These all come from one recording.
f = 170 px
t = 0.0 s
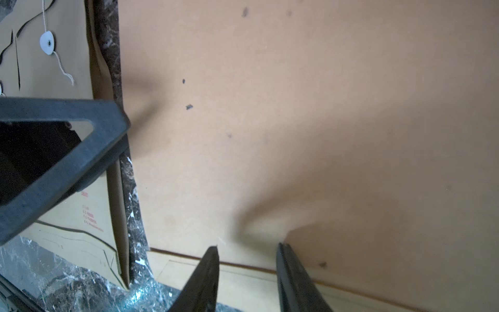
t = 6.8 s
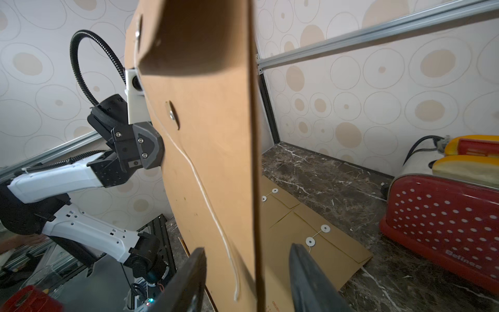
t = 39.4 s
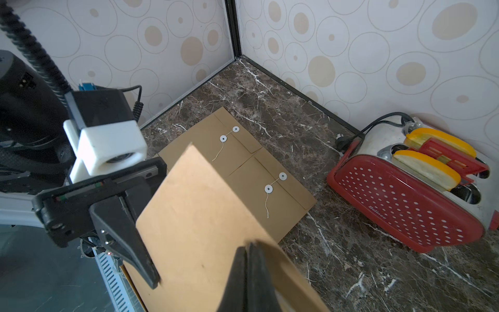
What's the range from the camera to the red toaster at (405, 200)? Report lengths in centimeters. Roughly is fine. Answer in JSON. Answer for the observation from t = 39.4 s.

{"estimate_cm": 35}

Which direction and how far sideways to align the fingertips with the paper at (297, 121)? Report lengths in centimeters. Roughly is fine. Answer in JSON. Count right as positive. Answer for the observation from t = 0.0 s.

{"right_cm": 2}

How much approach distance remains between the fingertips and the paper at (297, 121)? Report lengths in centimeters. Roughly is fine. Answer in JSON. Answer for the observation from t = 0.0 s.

{"estimate_cm": 2}

